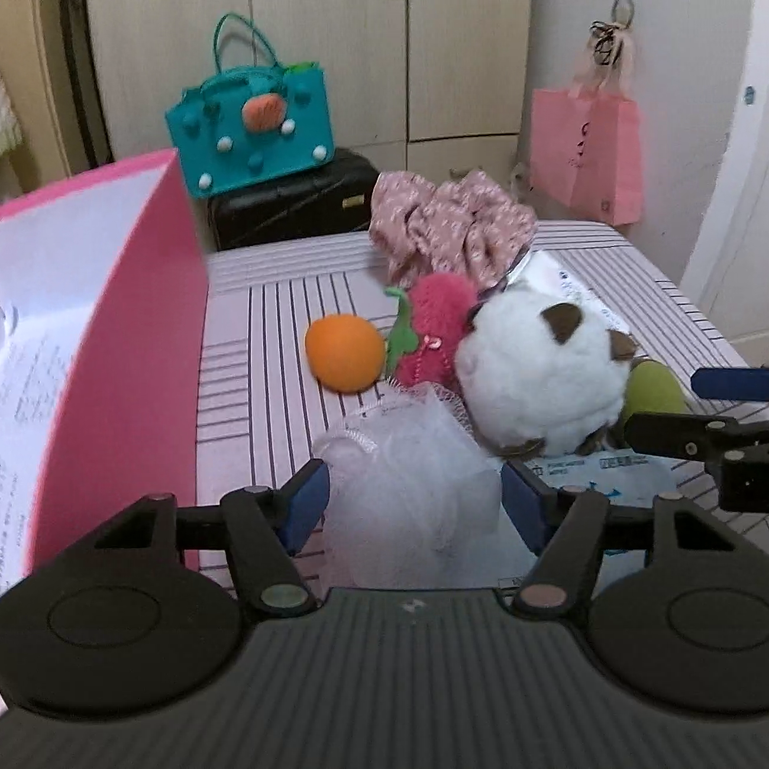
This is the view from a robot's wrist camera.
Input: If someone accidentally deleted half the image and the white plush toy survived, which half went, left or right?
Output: left
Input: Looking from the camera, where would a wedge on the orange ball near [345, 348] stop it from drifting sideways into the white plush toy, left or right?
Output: right
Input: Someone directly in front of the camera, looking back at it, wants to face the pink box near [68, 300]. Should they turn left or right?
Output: right
